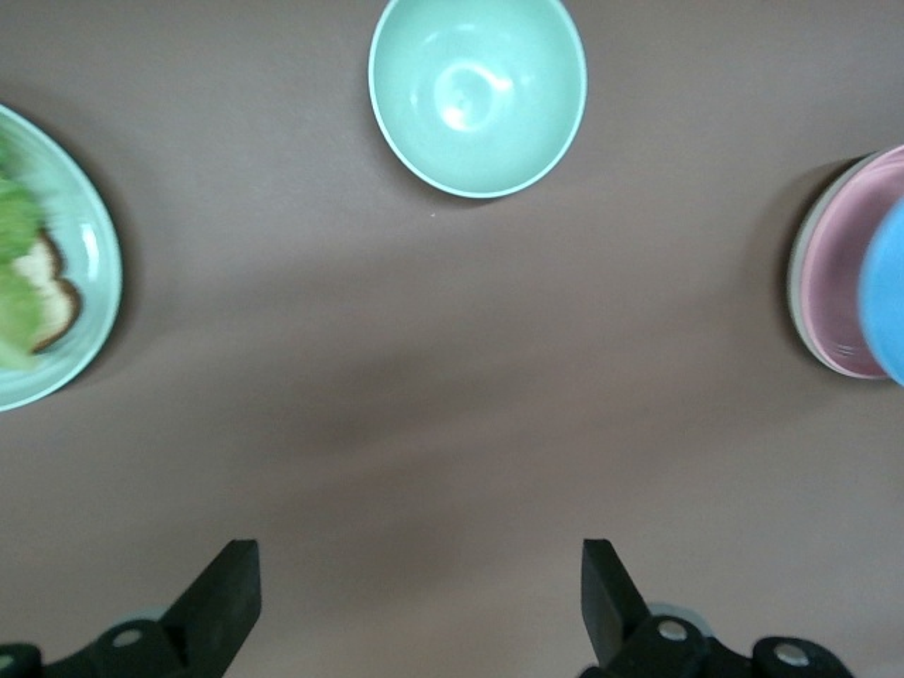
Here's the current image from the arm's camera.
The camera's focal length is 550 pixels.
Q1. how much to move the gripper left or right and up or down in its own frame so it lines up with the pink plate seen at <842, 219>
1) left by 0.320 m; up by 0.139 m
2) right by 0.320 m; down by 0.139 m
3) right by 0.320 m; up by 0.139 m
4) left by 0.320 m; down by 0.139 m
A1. 3

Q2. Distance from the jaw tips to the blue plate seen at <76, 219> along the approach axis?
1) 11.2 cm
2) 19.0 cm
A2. 2

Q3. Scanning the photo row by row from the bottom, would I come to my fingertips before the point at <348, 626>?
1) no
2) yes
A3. 1

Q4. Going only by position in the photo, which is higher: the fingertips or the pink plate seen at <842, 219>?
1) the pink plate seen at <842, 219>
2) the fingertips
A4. 1

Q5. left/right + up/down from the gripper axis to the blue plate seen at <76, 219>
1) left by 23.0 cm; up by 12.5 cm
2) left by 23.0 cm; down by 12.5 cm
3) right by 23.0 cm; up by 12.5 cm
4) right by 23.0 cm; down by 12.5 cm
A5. 1

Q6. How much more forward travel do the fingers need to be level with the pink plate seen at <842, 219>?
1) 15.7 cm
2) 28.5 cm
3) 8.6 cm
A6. 2

